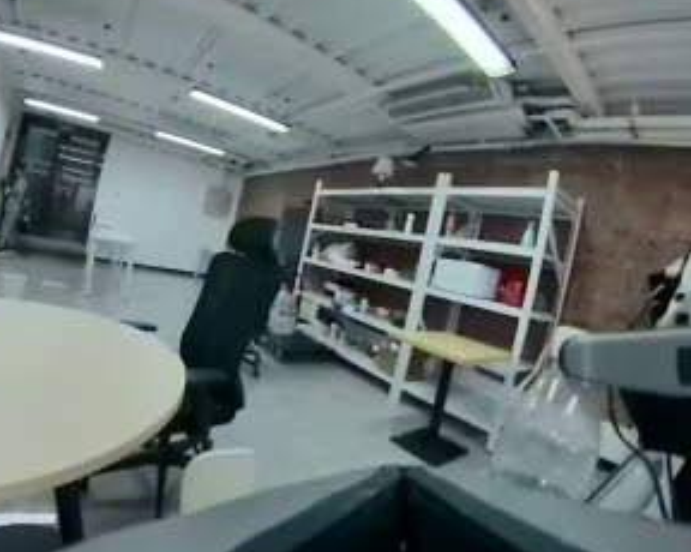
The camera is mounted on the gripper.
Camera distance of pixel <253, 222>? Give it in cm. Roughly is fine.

Pixel <253, 222> sits about 152 cm away.

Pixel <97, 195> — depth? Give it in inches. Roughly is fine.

Roughly 200 in.

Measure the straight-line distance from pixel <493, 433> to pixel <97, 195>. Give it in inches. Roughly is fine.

That's roughly 240 in.

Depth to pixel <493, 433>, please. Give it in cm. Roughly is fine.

Roughly 212 cm.

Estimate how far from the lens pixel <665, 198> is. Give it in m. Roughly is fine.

Its depth is about 1.95 m.

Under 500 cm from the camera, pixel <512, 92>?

yes

